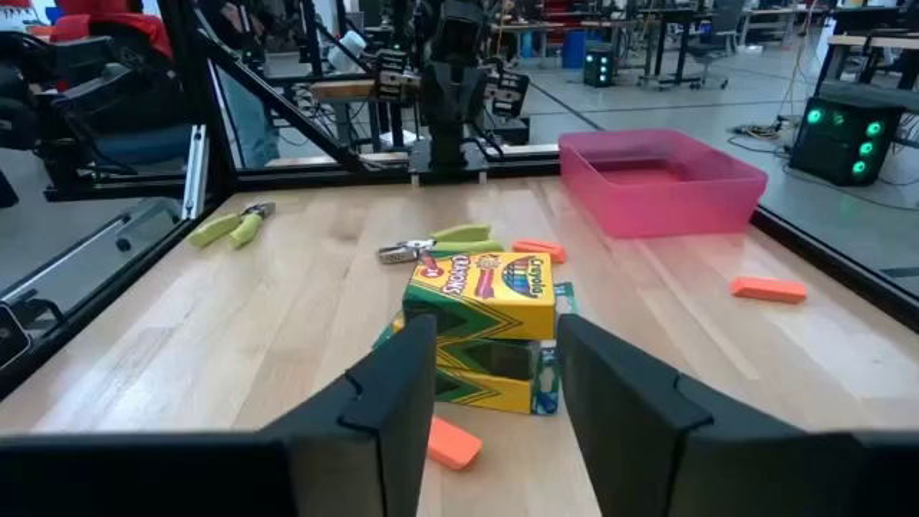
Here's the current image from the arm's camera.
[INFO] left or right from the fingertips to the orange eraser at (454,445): left
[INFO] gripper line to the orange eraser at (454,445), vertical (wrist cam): 0.150 m down
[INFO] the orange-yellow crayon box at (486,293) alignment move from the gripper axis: 0.007 m right; 0.067 m down
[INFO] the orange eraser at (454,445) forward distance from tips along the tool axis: 0.126 m
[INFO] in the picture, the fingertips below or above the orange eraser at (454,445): above
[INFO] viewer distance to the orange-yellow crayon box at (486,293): 0.286 m
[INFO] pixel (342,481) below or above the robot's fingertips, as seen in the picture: below
